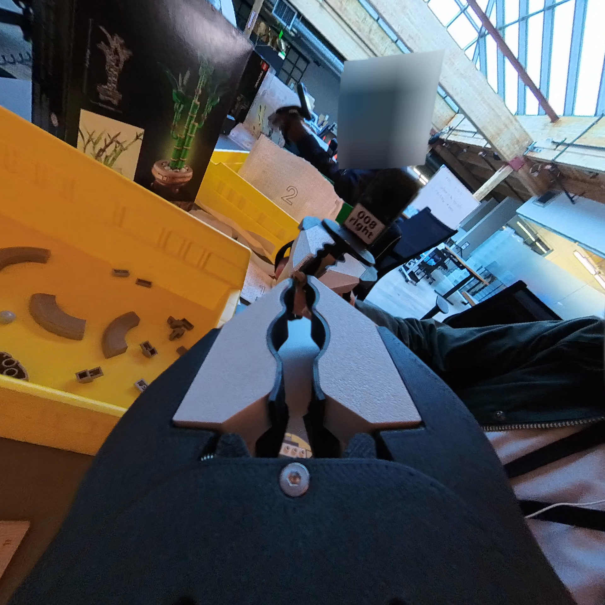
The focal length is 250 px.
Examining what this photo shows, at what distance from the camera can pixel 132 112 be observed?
0.287 metres

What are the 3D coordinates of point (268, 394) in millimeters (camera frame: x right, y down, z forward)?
(-9, 26, 71)

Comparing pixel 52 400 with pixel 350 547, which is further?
pixel 52 400

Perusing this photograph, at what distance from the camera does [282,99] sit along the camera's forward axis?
123.0 cm

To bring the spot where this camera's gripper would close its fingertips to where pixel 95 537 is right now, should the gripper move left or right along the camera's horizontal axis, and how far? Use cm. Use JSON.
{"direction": "left", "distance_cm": 3.5}

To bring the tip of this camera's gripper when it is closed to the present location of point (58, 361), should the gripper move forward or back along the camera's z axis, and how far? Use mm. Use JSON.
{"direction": "forward", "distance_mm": 51}

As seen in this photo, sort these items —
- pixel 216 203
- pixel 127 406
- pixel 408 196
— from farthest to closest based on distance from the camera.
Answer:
pixel 216 203 → pixel 408 196 → pixel 127 406

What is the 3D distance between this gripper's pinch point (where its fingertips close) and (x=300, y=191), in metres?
0.497

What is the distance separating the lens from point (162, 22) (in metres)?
0.252

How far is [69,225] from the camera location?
0.877ft

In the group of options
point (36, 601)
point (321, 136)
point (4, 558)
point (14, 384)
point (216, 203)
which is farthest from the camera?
point (321, 136)

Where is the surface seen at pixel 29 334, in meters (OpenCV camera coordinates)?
(-0.220, 0.026, 0.204)

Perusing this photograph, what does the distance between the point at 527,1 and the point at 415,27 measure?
78.33 inches

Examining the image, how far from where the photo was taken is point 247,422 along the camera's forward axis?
67mm

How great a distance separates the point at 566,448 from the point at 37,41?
668 mm

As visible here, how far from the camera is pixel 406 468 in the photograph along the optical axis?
52mm

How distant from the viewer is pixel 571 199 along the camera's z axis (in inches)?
196.64

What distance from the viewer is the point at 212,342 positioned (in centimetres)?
8.9

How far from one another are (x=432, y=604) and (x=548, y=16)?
25.382 feet

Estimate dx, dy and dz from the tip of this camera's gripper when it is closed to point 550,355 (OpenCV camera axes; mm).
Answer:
(321, 83, 176)

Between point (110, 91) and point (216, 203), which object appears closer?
point (110, 91)

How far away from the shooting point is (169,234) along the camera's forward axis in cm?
28.1

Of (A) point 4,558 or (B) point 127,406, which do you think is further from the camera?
(B) point 127,406

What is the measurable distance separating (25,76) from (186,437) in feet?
9.445

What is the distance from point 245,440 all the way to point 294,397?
266 millimetres

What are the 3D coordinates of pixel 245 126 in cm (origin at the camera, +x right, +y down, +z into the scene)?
(-23.8, -74.2, 106.9)

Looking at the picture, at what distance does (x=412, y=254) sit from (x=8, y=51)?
9.991 feet
